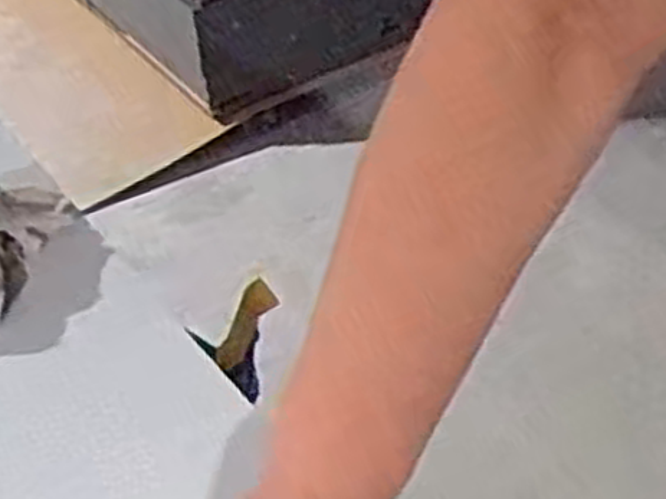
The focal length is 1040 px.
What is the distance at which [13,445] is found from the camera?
0.59 metres

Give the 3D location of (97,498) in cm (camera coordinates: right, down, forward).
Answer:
(-12.7, 13.3, 55.7)

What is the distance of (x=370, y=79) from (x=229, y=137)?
1.242ft

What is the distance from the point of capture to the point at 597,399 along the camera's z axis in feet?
5.45

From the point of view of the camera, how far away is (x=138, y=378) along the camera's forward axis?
61.6 centimetres

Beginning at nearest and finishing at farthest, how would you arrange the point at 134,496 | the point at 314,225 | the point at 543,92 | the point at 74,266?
the point at 543,92 < the point at 134,496 < the point at 74,266 < the point at 314,225

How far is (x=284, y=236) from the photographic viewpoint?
1.98m

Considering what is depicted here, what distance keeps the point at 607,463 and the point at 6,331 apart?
1.13 meters

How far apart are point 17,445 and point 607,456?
1.18 meters

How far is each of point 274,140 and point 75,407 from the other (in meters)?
1.59

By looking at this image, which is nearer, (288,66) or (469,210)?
(469,210)

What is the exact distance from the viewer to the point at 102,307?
676mm

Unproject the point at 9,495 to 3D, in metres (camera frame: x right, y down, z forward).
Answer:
(-0.175, 0.133, 0.560)

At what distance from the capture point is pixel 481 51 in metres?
0.37

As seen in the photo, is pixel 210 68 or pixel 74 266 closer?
pixel 74 266

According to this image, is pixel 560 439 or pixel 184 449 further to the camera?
pixel 560 439

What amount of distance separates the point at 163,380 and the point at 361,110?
169.9 centimetres

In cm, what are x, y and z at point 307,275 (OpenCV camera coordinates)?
(-5.0, 4.9, 198.2)

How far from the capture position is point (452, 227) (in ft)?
1.30

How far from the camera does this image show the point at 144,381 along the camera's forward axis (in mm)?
616

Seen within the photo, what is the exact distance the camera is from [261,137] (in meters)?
2.15

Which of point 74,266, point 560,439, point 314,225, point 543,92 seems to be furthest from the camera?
point 314,225

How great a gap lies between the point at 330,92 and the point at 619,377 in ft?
3.03
